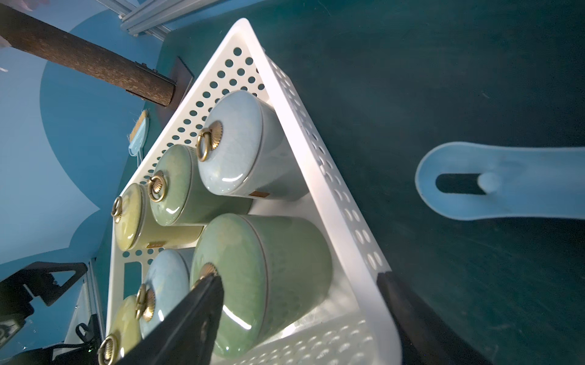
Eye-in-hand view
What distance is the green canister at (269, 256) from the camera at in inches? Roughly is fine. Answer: About 5in from the camera.
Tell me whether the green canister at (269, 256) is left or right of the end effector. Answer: I'd say left.
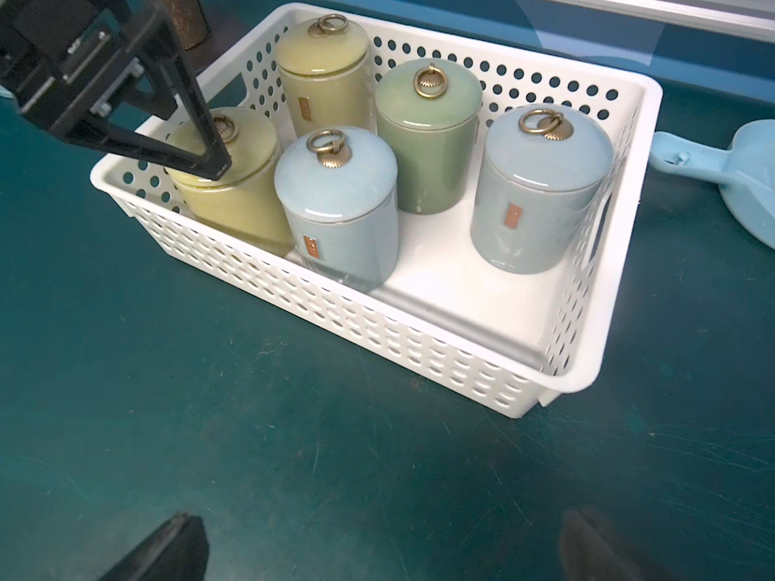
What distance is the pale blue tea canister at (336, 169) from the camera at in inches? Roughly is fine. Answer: About 10in from the camera.
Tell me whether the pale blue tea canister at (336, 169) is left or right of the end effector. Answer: I'd say left.
